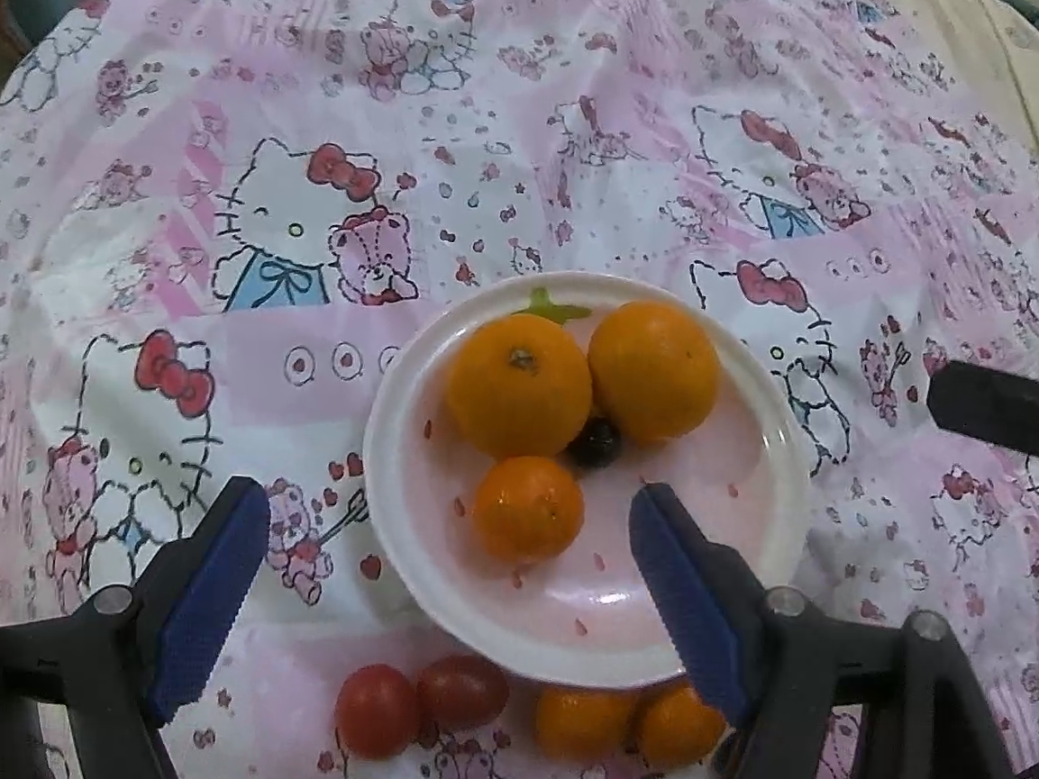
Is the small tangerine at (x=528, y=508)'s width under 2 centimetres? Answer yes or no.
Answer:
no
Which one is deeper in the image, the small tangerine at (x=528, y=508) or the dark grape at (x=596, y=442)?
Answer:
the dark grape
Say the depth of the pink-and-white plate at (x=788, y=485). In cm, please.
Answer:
21.2 centimetres
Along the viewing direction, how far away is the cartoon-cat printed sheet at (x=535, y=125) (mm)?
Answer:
338 millimetres
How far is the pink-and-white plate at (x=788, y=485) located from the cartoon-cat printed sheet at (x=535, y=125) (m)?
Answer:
0.260 metres
